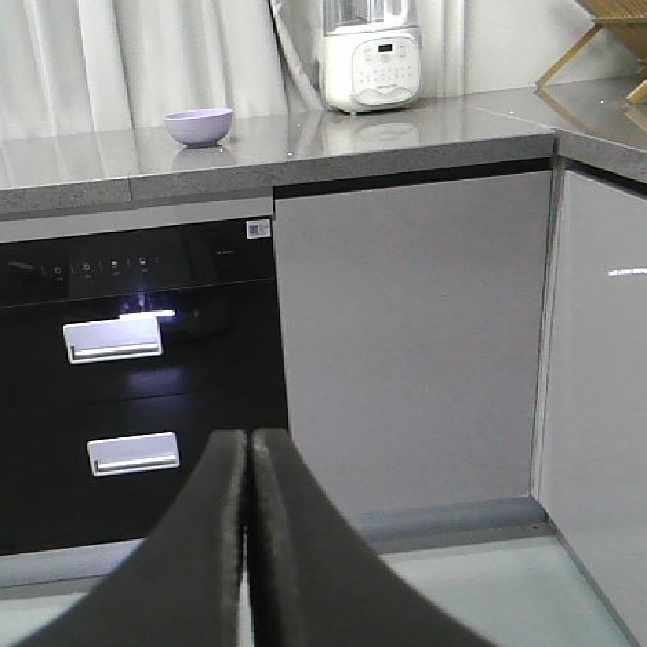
Any idea how wide the plain grey cabinet door seen at (404, 346) is? (Unit: meters) Roughly is fine. Return JSON. -> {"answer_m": 0.5}
What depth does the camera see the plain grey cabinet door seen at (404, 346) at? (Unit: meters) Roughly is fine. Return JSON. -> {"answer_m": 1.2}
Report the point-to-point distance between the wooden rack seen at (635, 43) and the curtain seen at (58, 71). (Unit: meters) Roughly is fine. Return JSON. -> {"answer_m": 1.3}
The wooden rack seen at (635, 43) is how far from the camera? (Unit: meters) Roughly is fine. Return JSON. -> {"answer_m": 1.5}
Which one's further back, the bowl seen at (197, 126) or the curtain seen at (58, 71)? Return JSON. -> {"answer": "curtain"}
